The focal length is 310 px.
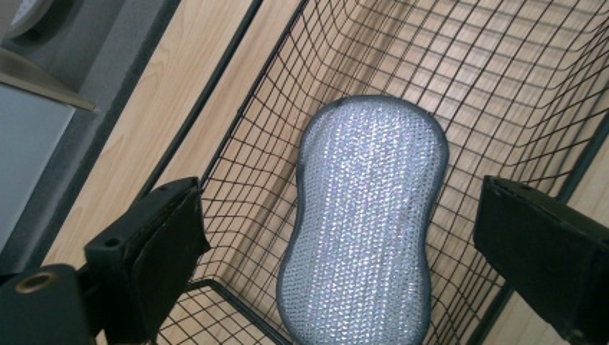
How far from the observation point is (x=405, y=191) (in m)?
0.19

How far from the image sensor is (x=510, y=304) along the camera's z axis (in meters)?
0.18

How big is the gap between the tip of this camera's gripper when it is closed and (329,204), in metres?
0.09

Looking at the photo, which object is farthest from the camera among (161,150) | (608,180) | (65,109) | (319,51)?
(65,109)

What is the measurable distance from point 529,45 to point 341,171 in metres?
0.14

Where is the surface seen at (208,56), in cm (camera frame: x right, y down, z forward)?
(-8.8, -10.7, 28.6)

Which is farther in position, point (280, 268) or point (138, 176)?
point (138, 176)

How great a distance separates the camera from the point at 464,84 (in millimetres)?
205

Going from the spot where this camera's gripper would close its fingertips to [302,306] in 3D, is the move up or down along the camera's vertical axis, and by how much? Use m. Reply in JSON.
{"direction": "down", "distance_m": 0.080}

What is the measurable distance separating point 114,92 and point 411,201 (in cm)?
123.3

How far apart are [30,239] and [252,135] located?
1.37m

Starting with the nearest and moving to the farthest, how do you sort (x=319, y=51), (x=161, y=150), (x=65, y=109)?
(x=319, y=51)
(x=161, y=150)
(x=65, y=109)

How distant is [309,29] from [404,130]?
11.8cm

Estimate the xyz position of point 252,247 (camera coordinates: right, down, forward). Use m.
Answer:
(-0.041, 0.059, 0.243)

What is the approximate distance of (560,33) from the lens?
0.19 metres

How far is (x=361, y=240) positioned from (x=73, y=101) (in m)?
1.27

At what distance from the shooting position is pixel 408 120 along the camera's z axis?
0.20 metres

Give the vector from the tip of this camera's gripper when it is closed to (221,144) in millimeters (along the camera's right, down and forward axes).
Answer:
(-55, -23, 58)

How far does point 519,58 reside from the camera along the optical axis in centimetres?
19.6

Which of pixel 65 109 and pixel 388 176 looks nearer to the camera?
pixel 388 176

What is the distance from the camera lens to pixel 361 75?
0.761 ft

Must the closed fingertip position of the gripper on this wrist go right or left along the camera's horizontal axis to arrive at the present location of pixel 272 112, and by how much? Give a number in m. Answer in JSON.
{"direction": "left", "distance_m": 0.036}

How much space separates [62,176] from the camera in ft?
3.76

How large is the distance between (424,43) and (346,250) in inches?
6.03

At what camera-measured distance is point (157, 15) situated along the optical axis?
1.10m

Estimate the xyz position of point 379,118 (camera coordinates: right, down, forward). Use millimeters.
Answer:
(48, -35, 201)

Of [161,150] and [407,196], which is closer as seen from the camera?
[407,196]
